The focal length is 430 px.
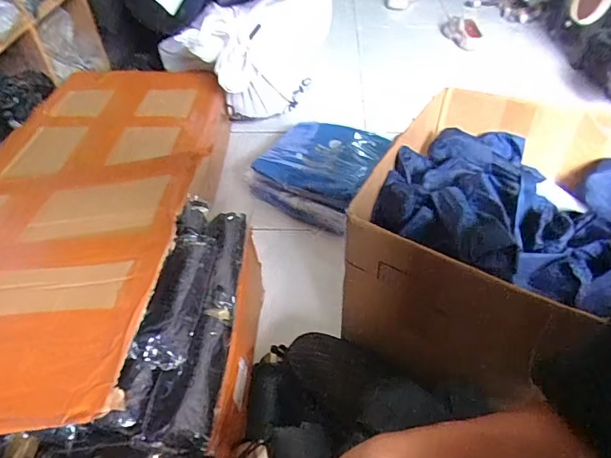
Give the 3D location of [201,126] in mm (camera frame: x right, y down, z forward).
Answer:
(-271, -265, 1124)

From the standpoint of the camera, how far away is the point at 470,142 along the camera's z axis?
2.199 feet

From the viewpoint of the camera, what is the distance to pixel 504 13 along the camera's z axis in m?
1.810

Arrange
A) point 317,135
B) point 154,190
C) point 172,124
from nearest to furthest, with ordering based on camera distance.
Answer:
1. point 154,190
2. point 172,124
3. point 317,135

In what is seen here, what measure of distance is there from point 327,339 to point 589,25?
134.9 centimetres

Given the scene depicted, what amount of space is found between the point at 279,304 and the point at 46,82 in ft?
2.475

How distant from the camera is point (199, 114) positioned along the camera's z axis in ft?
3.586

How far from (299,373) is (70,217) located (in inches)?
14.54

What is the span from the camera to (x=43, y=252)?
20.52 inches

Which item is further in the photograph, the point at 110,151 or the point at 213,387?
the point at 110,151

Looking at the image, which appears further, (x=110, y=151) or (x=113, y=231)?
(x=110, y=151)

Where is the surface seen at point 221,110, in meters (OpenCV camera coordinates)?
(-0.214, -0.303, 1.108)

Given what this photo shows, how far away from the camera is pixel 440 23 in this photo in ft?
5.667

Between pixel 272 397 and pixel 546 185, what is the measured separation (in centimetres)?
52.8

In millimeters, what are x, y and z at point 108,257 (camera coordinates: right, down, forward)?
(-220, 32, 485)

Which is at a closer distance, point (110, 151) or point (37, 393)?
point (37, 393)

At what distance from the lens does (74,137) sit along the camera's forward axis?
918 mm

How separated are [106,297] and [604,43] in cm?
163.7

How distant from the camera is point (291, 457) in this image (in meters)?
0.499

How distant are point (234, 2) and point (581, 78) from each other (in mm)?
1185

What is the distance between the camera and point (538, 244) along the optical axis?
60.1cm

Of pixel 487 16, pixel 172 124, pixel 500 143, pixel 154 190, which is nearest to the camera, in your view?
pixel 154 190

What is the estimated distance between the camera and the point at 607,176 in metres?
0.630
